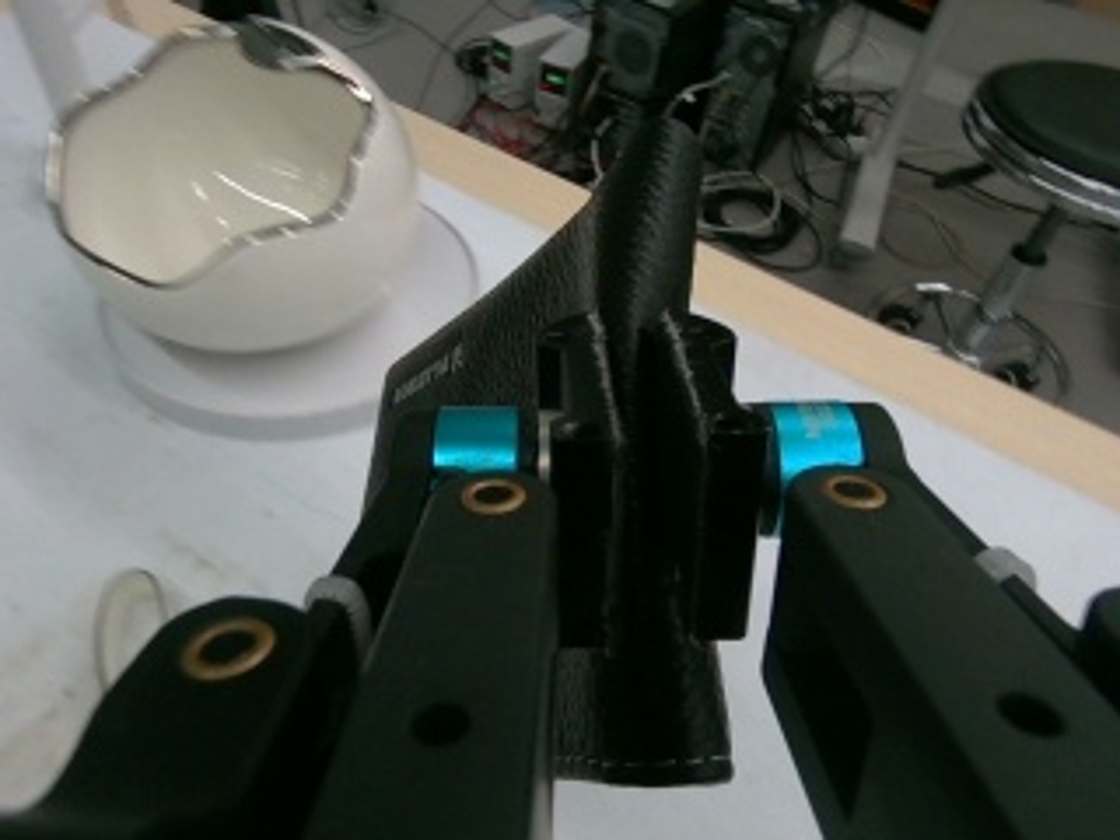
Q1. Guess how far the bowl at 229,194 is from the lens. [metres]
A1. Depth: 0.313 m.

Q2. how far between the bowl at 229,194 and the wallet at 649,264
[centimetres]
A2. approx 24.1 cm

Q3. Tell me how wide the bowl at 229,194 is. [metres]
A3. About 0.121 m.

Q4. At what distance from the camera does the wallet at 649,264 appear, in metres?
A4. The depth is 0.140 m.

